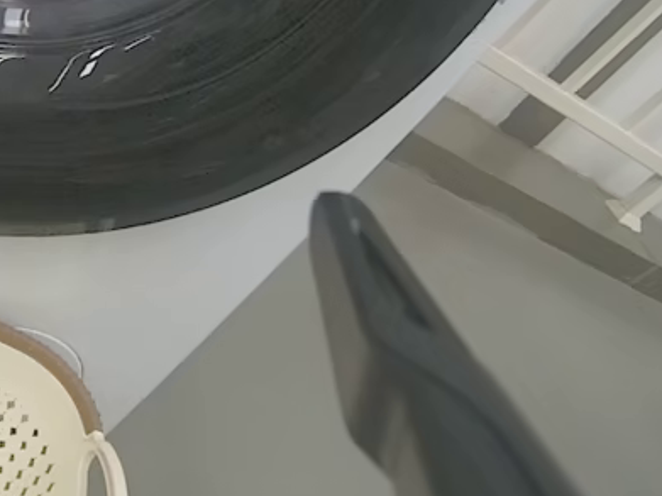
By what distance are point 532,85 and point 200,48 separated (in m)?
1.482

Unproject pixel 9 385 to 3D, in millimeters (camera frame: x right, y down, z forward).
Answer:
(-217, 97, 543)

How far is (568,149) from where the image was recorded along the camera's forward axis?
79.89 inches

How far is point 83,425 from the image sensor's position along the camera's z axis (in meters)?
0.528

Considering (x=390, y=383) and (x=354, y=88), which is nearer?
(x=390, y=383)

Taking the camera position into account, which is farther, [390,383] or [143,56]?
[143,56]

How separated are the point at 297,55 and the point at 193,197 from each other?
0.096m

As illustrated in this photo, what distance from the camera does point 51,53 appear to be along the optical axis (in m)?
0.405

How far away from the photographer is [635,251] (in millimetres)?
1919

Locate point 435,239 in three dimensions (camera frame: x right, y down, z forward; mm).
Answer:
(175, -15, 1511)

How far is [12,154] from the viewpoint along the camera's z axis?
1.317 feet

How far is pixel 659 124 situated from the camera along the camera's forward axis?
191.8 centimetres

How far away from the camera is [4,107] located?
395mm

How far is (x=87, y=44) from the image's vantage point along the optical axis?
40.8 centimetres

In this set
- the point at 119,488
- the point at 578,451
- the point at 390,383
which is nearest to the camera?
the point at 390,383

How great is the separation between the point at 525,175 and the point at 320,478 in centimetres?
109.1

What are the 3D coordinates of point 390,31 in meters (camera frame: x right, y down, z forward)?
(0.028, -0.103, 0.401)

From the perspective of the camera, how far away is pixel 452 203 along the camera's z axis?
1676mm

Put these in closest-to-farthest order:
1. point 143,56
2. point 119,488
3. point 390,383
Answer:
point 390,383, point 143,56, point 119,488

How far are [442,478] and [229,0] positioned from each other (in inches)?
13.74

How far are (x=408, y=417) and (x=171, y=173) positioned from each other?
0.364 m

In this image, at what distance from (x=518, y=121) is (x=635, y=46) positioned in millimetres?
284
